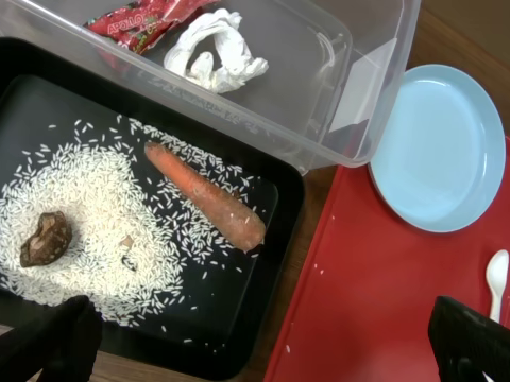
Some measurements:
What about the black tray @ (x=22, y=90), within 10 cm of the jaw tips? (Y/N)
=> N
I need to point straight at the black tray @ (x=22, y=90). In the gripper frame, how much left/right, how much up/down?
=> left 19.8 cm, up 2.4 cm
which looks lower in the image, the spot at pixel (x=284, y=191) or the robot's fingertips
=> the robot's fingertips
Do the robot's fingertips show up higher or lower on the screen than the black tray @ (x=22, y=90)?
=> lower
